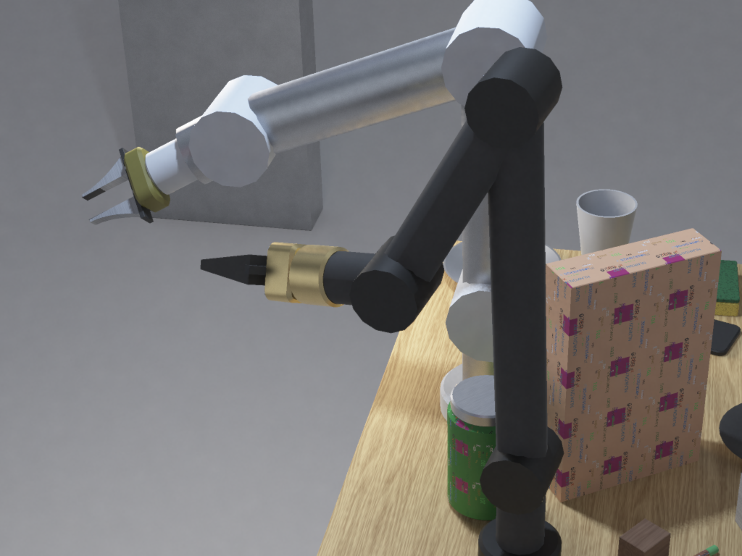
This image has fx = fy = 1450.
(1) How far is the cup located at x=605, y=219 from me, looking through this camera? Measure in centimetres.
Solution: ~202 centimetres
(2) What's farther from the viewpoint: the surface at x=30, y=48 or the box located at x=629, y=358?
Solution: the surface at x=30, y=48
(3) Who is nearer to the camera, the surface at x=59, y=82 or the surface at x=635, y=240?
Solution: the surface at x=635, y=240
(4) The surface at x=162, y=160 is how far from the camera? Measure in centimetres.
Solution: ~174 centimetres
(5) Guess how far the surface at x=618, y=403 is from the lens. Measure in centimetres.
Solution: ~161 centimetres
(6) I want to know how far the surface at x=699, y=369 is from the camera. Measure in centimetres.
Solution: ~163 centimetres
(7) Depth reading at the surface at x=158, y=140? Measure in centimetres.
Solution: ~403 centimetres
